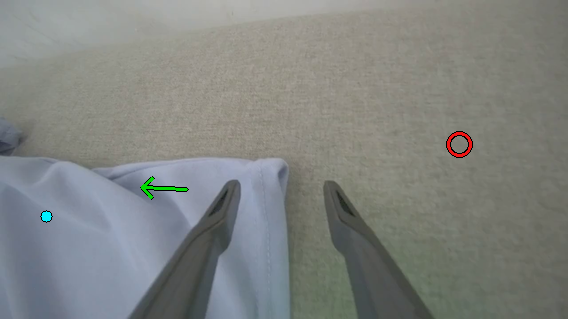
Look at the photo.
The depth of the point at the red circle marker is 124 millimeters.
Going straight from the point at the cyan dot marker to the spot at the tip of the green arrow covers 67 millimeters.
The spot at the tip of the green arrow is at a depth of 136 millimeters.
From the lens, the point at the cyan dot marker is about 135 millimeters away.
